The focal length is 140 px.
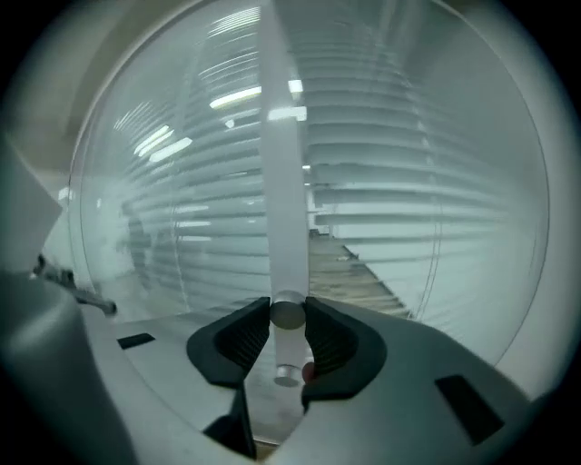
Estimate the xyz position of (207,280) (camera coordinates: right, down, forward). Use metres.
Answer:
(-0.111, 0.067, 0.161)

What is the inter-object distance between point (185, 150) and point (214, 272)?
0.558ft

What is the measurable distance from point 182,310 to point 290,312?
211 millimetres

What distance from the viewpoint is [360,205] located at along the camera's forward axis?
121 millimetres

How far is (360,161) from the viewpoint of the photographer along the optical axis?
11.5 centimetres

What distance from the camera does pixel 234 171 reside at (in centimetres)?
14.0

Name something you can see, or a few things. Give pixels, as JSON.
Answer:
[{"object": "clear tilt wand", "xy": [285, 365]}]

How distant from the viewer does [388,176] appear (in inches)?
4.47

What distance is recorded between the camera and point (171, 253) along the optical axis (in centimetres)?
16.6

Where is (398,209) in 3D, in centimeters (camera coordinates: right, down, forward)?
(10.9, -2.1, 11.6)

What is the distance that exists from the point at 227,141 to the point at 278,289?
0.556 ft

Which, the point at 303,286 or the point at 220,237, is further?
the point at 220,237

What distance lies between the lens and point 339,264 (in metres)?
0.12

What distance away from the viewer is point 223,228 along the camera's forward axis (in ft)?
0.49

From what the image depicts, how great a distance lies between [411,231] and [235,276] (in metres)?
0.20

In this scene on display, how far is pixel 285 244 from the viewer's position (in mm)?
109

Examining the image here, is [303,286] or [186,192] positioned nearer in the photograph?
[303,286]
